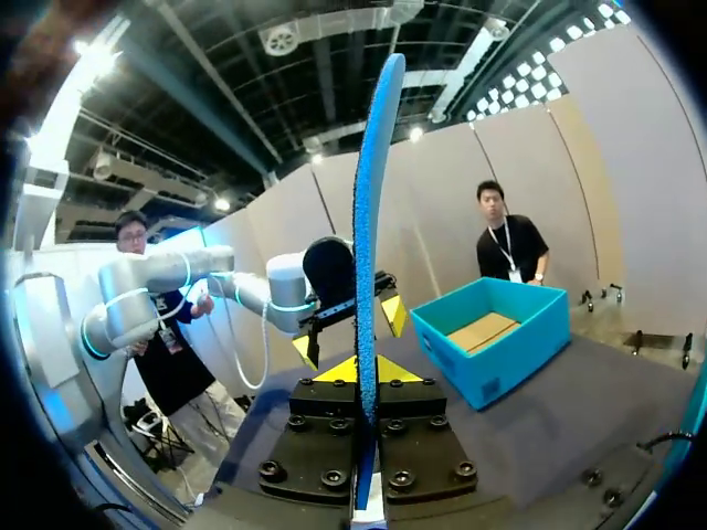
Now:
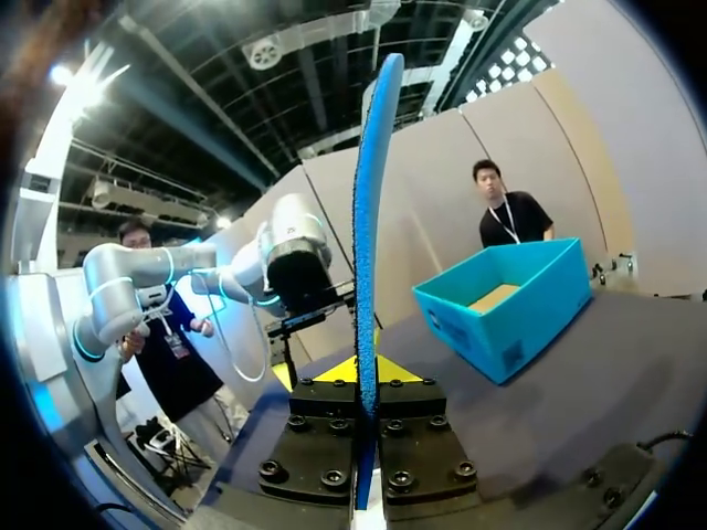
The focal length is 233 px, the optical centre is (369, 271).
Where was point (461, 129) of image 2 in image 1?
[470, 144]
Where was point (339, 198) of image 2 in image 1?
[341, 198]
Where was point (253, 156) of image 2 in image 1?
[258, 140]
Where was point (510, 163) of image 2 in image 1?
[515, 183]
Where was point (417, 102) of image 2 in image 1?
[427, 103]
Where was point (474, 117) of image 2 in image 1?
[485, 134]
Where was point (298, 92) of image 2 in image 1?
[310, 81]
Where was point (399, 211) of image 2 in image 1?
[400, 218]
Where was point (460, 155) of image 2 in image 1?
[465, 168]
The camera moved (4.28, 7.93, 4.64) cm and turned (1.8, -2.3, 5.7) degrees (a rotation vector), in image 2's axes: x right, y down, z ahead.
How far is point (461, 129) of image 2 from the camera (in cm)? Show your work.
In image 1: (470, 144)
Lens distortion: too large to triangulate
Estimated depth ≈ 157.0 cm
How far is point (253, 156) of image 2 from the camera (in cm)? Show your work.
In image 1: (258, 140)
Lens distortion: too large to triangulate
Estimated depth ≈ 489.3 cm
